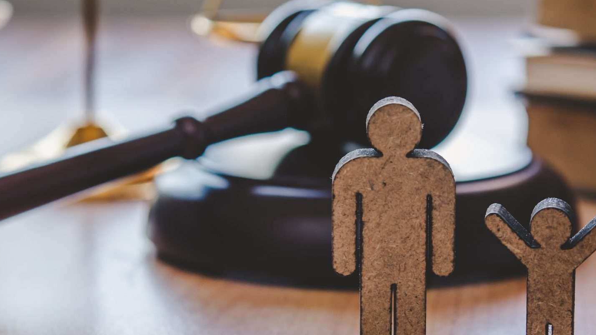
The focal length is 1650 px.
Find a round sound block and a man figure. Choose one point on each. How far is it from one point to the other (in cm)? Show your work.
Round sound block: pixel (292, 210), depth ≈ 38.8 cm
Man figure: pixel (394, 238), depth ≈ 32.4 cm
Difference across the image ≈ 2.4 cm
Depth difference = 38.8 - 32.4 = 6.4 cm
Total distance = √(difference across the image² + depth difference²) = √(2.4² + 6.4²) = 6.8 cm
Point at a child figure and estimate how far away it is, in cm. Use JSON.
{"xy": [551, 279], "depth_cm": 32.2}
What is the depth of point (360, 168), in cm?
32.2
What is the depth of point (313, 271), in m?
0.39
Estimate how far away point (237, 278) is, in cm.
39.8
